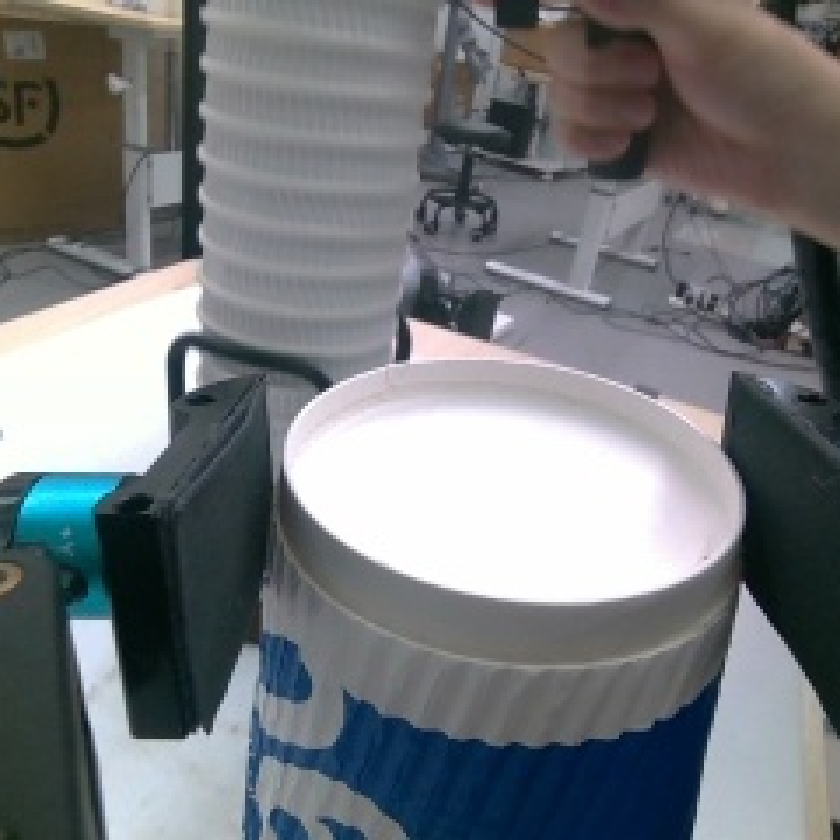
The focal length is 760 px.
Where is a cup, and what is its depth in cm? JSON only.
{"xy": [505, 582], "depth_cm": 7.8}
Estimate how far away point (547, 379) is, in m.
0.121
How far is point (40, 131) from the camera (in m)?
2.325
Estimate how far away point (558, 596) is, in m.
0.077
